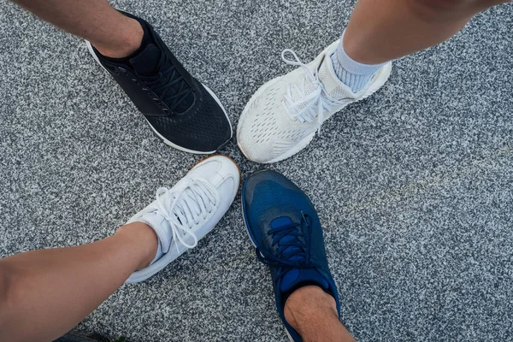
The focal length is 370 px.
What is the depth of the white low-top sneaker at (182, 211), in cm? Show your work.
Edge pixels: (238, 168), (125, 281)
Actual span parallel to the image plane ≈ 34.8 cm
Span in the image = √((238 - 125)² + (281 - 168)²) = 160 px
Depth = focal length × actual span / span in the image = 370 × 34.8 / 160 = 80.5 cm
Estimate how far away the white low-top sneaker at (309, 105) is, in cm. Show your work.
Edge pixels: (261, 163), (391, 62)
Actual span parallel to the image plane ≈ 35.3 cm
Span in the image = √((391 - 261)² + (163 - 62)²) = 165 px
Depth = focal length × actual span / span in the image = 370 × 35.3 / 165 = 79.2 cm
